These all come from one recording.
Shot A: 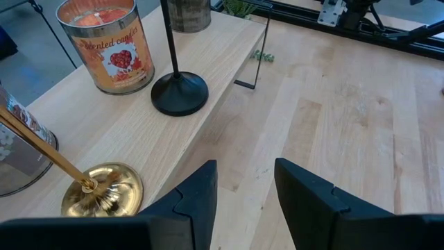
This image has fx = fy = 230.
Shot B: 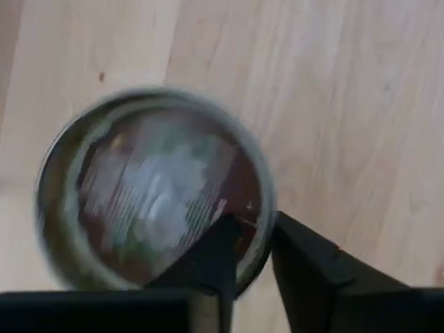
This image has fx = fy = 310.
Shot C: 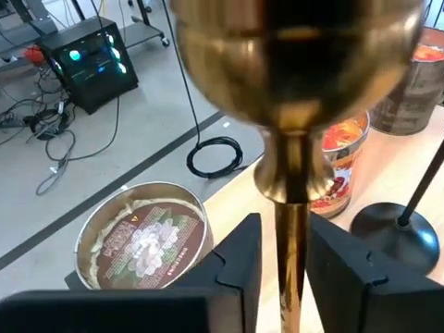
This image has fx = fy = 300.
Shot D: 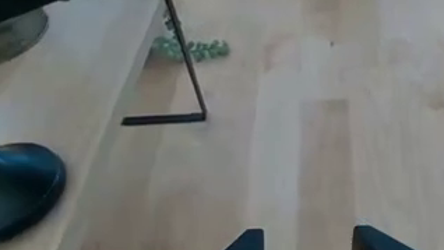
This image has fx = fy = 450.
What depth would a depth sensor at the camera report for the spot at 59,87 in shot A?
274 millimetres
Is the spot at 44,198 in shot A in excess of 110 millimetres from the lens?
yep
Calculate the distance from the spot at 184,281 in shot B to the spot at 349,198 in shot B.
145 millimetres
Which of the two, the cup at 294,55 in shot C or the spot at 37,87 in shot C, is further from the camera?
the spot at 37,87 in shot C
